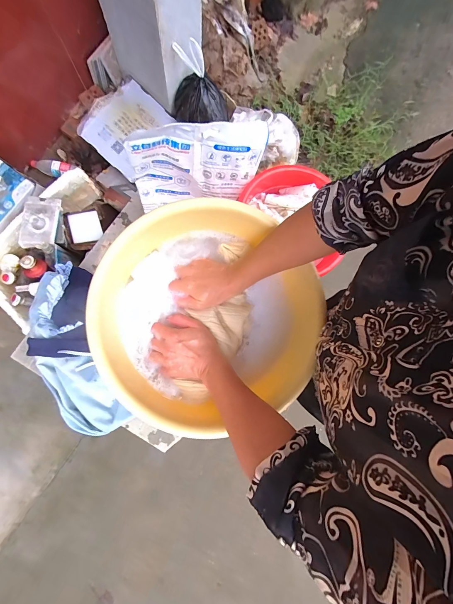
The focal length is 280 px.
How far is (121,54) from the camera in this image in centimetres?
128.9

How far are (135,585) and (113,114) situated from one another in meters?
2.14

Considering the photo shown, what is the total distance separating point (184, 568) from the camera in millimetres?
1240

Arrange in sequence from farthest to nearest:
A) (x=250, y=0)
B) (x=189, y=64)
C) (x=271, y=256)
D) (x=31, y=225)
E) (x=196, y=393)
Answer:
(x=250, y=0) > (x=189, y=64) > (x=31, y=225) > (x=196, y=393) > (x=271, y=256)

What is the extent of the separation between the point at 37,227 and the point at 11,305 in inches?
12.56

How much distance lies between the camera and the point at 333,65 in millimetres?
1777

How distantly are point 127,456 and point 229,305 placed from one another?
1.13 m

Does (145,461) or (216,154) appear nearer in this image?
(216,154)

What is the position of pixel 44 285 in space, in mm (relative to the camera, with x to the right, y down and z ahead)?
(-615, -55, 957)

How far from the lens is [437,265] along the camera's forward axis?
21.6cm

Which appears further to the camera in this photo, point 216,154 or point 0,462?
point 0,462

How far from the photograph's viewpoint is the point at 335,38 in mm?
1810

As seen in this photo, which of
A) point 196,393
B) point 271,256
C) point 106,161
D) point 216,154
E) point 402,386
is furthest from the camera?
point 106,161

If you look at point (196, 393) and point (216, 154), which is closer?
point (196, 393)

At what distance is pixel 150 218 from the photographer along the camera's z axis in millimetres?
474

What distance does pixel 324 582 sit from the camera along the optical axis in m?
0.23

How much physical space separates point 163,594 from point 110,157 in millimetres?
1998

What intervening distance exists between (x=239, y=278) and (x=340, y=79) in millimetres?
1960

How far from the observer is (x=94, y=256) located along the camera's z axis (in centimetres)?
97.8

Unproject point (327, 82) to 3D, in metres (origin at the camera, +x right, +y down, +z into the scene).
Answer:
(0.617, -1.339, 1.731)

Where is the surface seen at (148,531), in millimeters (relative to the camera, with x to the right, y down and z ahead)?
(-349, 1023, 1264)

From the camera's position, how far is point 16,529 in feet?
4.06

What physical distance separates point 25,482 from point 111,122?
5.673ft
